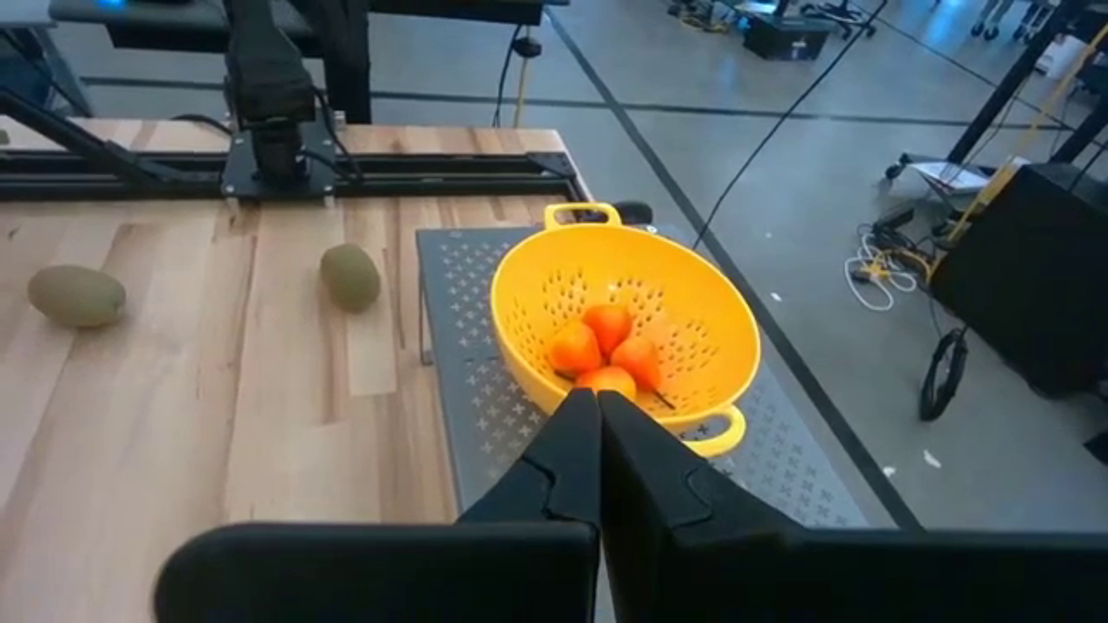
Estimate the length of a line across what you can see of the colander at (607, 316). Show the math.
Real size: about 15.2 cm
Edges: (493, 285), (758, 359)
Apparent size = sqrt((758 - 493)^2 + (359 - 285)^2) = 275 px
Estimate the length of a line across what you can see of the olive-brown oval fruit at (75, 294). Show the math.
Real size: about 5.3 cm
Edges: (68, 326), (83, 267)
Apparent size = sqrt((83 - 68)^2 + (326 - 267)^2) = 61 px
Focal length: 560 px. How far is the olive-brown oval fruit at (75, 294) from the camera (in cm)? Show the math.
Distance = focal length * real size / apparent size = 560 * 5.3 / 61 = 48.7 cm
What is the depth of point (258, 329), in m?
0.542
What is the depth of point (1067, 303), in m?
1.842
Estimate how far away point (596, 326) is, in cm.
36.6
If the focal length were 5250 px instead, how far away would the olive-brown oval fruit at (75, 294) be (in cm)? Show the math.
Distance = focal length * real size / apparent size = 5250 * 5.3 / 61 = 456.1 cm
